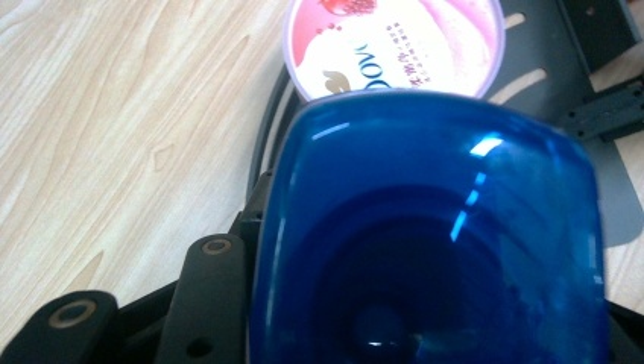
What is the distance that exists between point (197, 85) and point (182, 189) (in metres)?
0.073

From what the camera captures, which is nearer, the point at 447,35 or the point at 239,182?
the point at 447,35

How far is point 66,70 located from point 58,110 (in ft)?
0.100

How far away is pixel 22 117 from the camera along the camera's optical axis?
0.778 ft

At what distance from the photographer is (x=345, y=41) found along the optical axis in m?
0.145

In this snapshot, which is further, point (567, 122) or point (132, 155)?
point (132, 155)

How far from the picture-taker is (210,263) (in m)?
0.069

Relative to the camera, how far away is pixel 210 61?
0.756 feet

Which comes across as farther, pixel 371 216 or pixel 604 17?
pixel 604 17

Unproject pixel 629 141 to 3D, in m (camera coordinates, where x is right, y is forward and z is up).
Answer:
(0.184, 0.196, 0.024)

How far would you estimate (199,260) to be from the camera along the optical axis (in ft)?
0.229

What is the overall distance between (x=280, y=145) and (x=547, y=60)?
17.7 cm

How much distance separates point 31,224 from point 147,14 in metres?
0.169

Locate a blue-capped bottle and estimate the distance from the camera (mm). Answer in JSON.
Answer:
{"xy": [429, 234], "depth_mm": 72}

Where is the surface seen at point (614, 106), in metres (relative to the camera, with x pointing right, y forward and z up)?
(0.148, 0.165, 0.038)

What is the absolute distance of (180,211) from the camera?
0.708ft

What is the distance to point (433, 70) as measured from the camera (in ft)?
0.459

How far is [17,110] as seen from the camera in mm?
239
